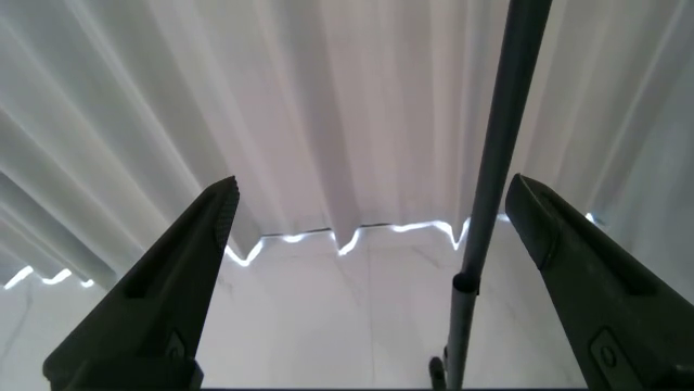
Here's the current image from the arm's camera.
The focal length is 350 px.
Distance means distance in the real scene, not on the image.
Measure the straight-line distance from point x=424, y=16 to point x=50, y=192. Point x=50, y=192 lies at a distance from point x=424, y=16 of about 117.9 cm.
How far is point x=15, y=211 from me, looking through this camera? Point x=15, y=211 lies at roughly 105.0 cm from the camera.
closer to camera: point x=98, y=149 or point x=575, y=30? The nearer to the camera, of point x=98, y=149 and point x=575, y=30, is point x=575, y=30.
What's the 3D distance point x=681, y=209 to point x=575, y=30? The Euclidean distance from point x=681, y=209 to point x=575, y=30 measures 84.1 cm.
